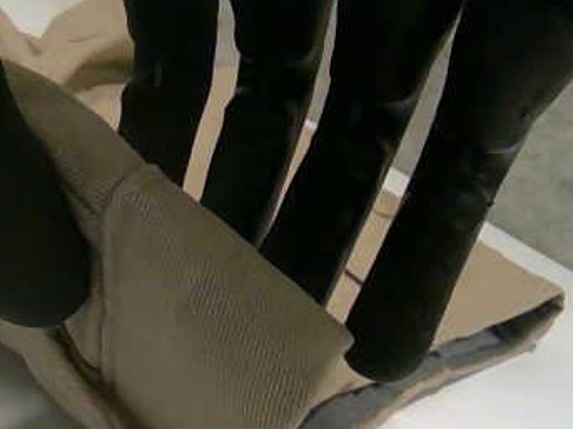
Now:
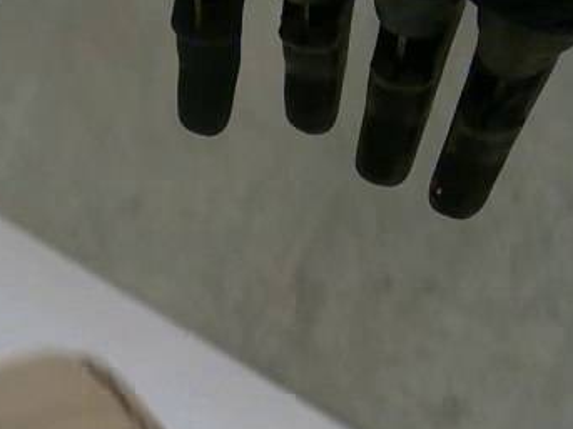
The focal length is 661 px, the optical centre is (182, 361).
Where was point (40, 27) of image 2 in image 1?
out of view
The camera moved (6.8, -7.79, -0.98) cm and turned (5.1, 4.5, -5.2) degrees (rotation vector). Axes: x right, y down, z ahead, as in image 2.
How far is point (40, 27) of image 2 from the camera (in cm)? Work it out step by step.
In image 1: out of view, so can't triangulate
Depth ≈ 81.4 cm
